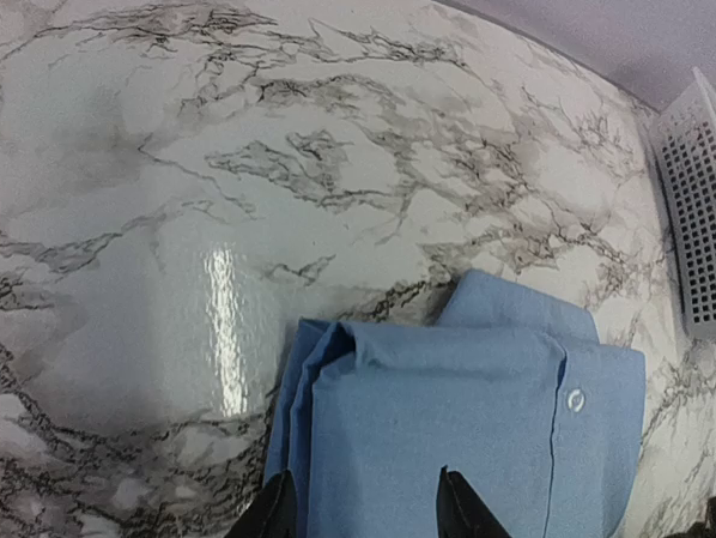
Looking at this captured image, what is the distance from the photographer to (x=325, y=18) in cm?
21.8

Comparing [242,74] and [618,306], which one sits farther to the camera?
[618,306]

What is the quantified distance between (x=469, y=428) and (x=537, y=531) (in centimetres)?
9.5

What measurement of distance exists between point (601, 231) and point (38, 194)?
1.246 feet

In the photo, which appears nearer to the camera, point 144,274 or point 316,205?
point 144,274

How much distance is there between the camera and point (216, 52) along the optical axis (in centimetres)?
18.2

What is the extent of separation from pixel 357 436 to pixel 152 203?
132 mm

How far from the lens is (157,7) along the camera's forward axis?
172 millimetres

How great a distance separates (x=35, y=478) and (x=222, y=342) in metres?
0.102

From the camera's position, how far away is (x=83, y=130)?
0.147 meters

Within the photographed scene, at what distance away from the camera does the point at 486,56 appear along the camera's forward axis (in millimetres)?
281

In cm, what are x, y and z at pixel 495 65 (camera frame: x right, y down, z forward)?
(10.9, -16.3, 28.3)

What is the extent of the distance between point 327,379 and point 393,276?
64mm

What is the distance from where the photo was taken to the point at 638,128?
403mm

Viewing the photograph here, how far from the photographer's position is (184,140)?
0.549 feet

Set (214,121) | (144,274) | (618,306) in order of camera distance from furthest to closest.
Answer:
(618,306) > (214,121) > (144,274)

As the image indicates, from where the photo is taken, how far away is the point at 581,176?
0.302m

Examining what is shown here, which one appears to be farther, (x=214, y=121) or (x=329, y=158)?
(x=329, y=158)

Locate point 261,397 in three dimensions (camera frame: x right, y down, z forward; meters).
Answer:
(-0.040, 0.053, 0.159)

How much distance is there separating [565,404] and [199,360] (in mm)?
205

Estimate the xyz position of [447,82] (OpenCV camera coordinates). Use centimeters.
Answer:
(6.0, -12.7, 25.1)

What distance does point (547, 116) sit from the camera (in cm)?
30.0

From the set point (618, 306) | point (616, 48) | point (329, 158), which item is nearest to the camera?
point (329, 158)
